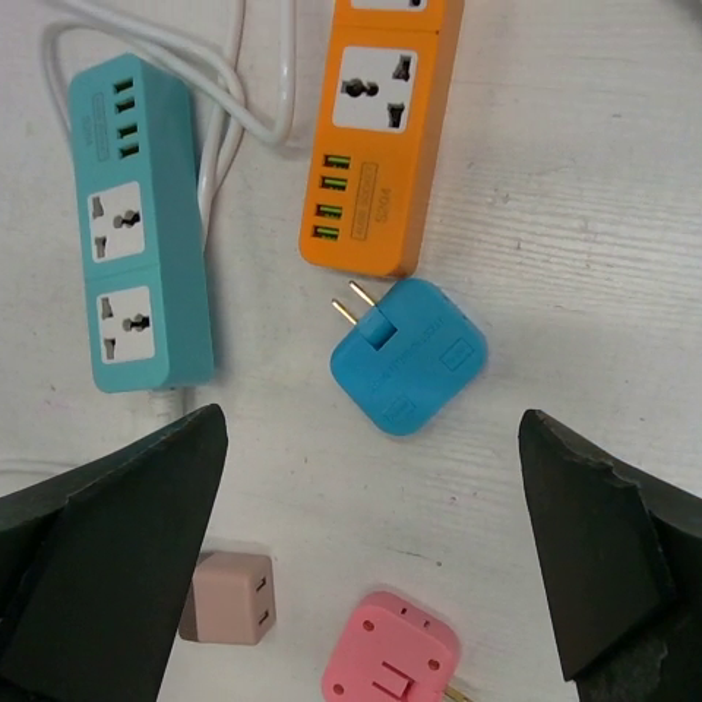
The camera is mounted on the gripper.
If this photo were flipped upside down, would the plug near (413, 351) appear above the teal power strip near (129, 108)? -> Yes
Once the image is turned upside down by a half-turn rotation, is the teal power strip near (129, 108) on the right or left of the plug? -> Right
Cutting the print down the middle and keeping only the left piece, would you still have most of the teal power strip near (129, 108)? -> Yes
